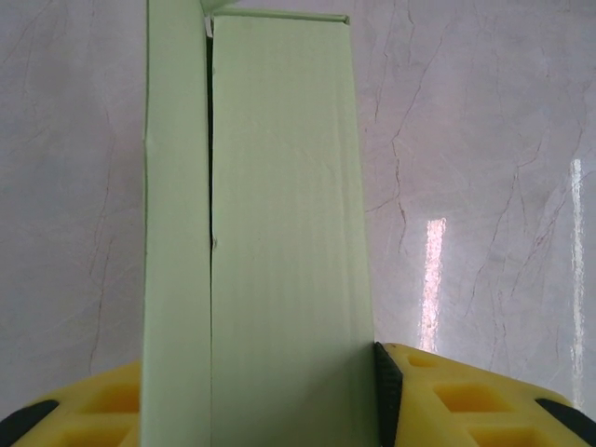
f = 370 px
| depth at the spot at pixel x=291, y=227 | 0.09 m. |
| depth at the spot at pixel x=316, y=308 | 0.09 m. |
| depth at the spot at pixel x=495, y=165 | 0.23 m. |
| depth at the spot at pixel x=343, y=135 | 0.10 m. |
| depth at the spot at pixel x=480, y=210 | 0.22 m. |
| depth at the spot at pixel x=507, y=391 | 0.07 m. |
